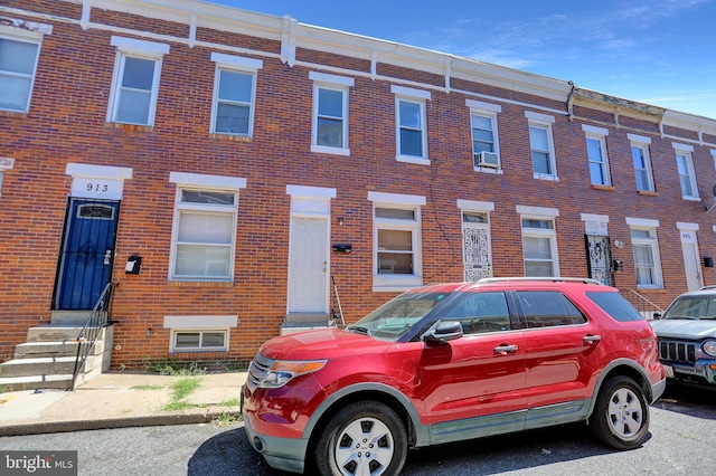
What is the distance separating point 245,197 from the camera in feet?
25.8

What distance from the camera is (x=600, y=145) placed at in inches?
462

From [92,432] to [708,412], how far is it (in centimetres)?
829

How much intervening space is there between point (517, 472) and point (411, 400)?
4.25 ft

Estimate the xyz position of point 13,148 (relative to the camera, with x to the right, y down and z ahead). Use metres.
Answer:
(-6.76, -1.77, 6.93)

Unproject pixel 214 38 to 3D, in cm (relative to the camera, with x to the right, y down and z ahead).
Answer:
(-338, -470, 830)

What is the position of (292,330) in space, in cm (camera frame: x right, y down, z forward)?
(-136, 191, 730)

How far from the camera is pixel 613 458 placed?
144 inches

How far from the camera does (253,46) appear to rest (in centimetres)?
851

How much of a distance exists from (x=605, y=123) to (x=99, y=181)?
1456cm

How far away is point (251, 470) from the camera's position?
3416mm

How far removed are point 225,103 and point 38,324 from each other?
5820mm

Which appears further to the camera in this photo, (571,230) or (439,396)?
(571,230)

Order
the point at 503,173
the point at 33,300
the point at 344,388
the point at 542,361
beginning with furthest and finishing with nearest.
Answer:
1. the point at 503,173
2. the point at 33,300
3. the point at 542,361
4. the point at 344,388

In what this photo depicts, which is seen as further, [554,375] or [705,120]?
[705,120]

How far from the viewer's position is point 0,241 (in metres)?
6.58

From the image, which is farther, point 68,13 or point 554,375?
point 68,13

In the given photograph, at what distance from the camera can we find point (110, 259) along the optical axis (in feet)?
23.0

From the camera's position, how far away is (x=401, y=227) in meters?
8.94

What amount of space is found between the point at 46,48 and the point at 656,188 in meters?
17.5

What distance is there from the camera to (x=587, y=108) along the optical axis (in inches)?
457

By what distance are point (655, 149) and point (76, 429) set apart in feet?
55.7

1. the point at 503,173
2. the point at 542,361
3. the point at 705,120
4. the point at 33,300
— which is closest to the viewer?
the point at 542,361
